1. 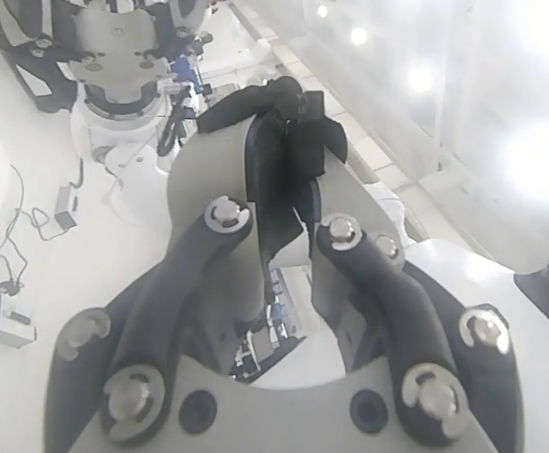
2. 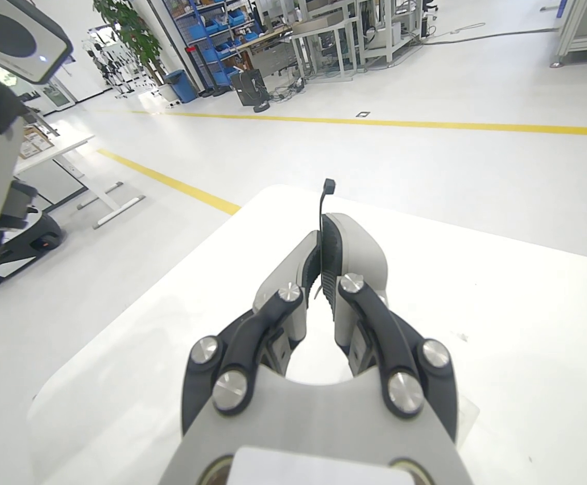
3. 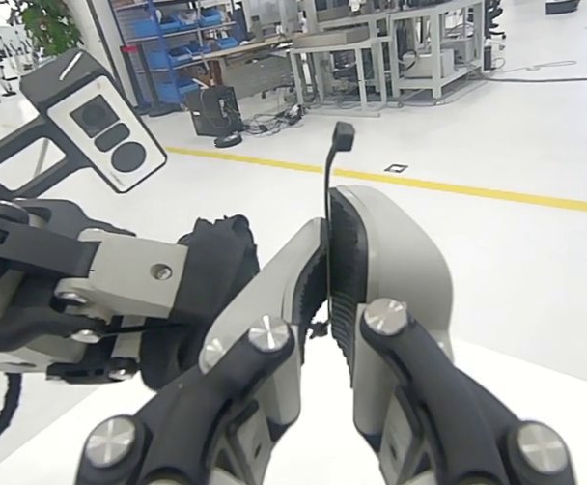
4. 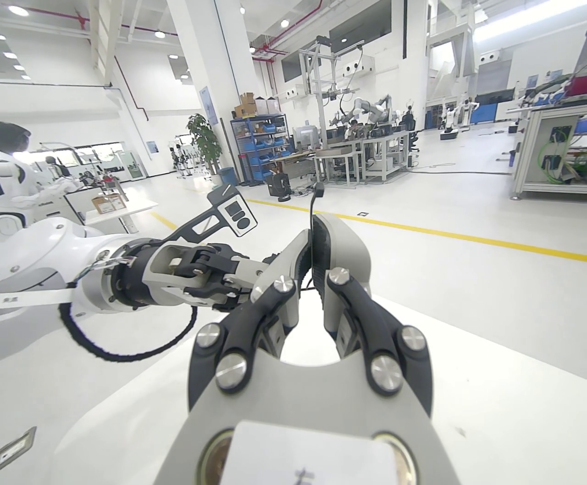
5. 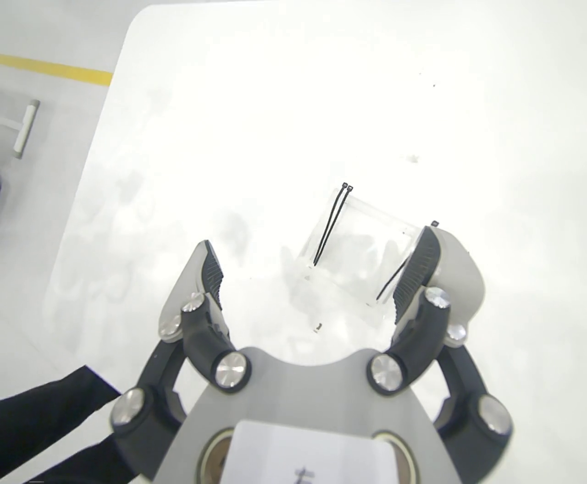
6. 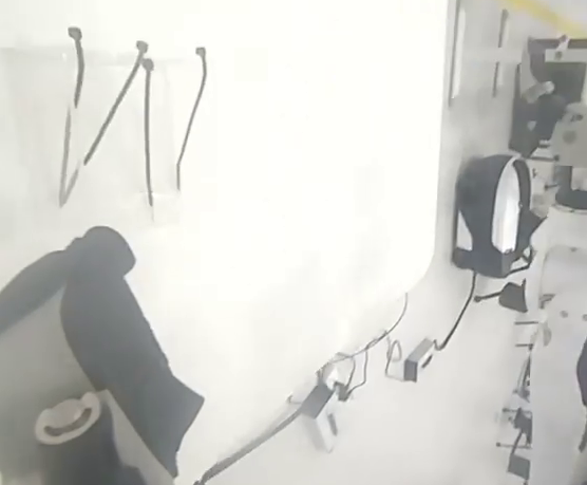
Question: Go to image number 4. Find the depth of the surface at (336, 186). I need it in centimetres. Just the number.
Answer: 414.4

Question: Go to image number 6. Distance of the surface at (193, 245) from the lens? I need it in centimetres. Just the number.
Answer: 36.7

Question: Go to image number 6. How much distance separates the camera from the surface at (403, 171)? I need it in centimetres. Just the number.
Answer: 60.8

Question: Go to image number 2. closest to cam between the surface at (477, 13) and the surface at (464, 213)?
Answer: surface at (464, 213)

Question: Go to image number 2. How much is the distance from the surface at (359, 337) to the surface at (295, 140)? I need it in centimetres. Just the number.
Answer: 249.6

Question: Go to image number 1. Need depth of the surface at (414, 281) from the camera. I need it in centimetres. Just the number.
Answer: 8.5

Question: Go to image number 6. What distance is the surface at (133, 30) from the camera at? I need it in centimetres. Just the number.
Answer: 30.8

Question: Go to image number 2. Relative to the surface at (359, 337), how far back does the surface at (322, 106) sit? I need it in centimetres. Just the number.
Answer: 265.8

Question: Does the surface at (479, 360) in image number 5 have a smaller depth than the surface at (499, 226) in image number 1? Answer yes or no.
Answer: yes

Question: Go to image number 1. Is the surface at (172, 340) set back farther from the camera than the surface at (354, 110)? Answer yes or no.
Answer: no

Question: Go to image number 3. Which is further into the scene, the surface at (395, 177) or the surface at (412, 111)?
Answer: surface at (412, 111)

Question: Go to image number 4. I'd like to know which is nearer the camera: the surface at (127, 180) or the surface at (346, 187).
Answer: surface at (346, 187)

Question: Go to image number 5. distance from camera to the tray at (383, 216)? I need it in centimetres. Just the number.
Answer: 21.6

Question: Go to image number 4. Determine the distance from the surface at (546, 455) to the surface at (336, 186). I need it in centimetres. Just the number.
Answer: 405.2

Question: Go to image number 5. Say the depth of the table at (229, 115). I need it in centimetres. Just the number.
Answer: 28.5

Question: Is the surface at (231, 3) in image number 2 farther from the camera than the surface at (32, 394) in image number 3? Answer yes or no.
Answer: yes

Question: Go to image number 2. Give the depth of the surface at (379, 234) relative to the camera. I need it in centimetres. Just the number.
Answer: 41.4

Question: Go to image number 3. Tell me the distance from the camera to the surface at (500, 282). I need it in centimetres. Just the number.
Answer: 157.4

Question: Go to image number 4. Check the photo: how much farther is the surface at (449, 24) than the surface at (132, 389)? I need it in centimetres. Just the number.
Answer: 461.3

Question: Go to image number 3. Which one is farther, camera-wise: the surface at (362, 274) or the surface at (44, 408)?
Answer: surface at (44, 408)

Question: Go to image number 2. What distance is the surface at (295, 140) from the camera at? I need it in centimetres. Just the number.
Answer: 232.8

